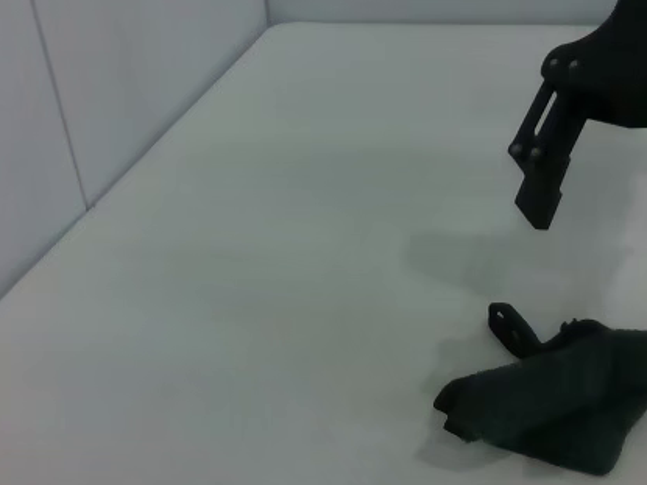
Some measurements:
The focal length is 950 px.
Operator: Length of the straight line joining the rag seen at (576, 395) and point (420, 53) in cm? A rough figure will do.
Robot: 52 cm.
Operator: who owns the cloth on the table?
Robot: Can't tell from the photo.
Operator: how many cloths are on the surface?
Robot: There's one cloth on it.
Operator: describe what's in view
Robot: A crumpled dark green cloth with a black loop lies on a plain white surface under a black gripper, with pale panels along the edges.
